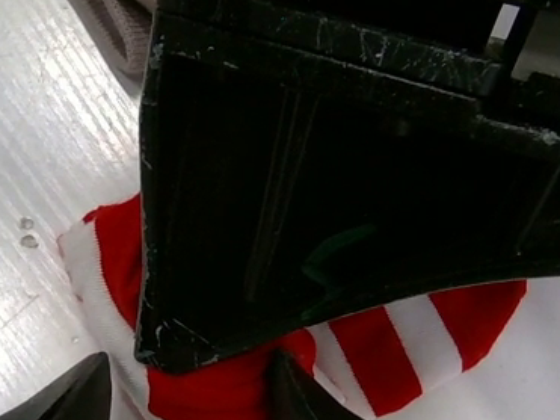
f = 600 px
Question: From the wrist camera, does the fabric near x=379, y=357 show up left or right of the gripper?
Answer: right

